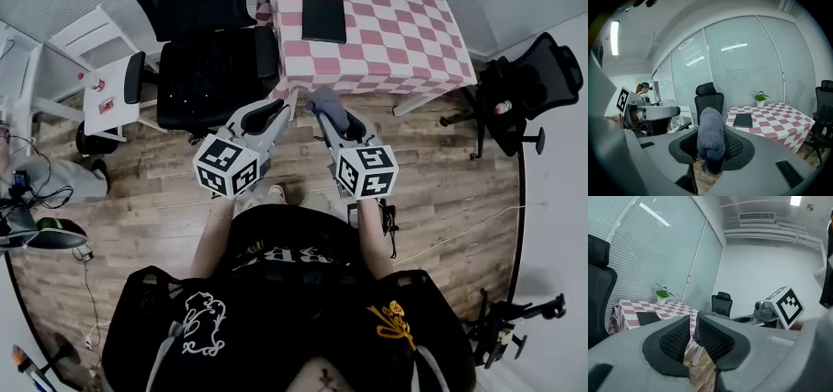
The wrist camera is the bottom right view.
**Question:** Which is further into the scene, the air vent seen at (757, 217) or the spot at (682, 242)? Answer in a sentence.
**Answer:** Given the air vent seen at (757, 217) and the spot at (682, 242), the farther one from the lens is the air vent seen at (757, 217).

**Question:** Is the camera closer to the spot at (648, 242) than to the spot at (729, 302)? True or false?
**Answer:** True

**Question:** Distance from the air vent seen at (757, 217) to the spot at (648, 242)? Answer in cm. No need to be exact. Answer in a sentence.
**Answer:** As the crow flies, the spot at (648, 242) to the air vent seen at (757, 217) is 236 centimeters.

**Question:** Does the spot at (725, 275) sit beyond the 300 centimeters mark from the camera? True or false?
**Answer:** False

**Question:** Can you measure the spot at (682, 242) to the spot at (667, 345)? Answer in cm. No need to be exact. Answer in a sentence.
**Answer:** The vector from the spot at (682, 242) to the spot at (667, 345) has a length of 117 centimeters.

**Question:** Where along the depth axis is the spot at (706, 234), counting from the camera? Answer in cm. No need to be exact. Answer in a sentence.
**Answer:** The z-distance from the camera to the spot at (706, 234) is 136 centimeters.

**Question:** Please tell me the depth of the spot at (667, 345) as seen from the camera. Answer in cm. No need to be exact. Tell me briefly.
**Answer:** The spot at (667, 345) is at a depth of 7 centimeters.

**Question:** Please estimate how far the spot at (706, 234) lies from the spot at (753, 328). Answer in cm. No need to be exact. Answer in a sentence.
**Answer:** The spot at (706, 234) and the spot at (753, 328) sit about 177 centimeters from each other.

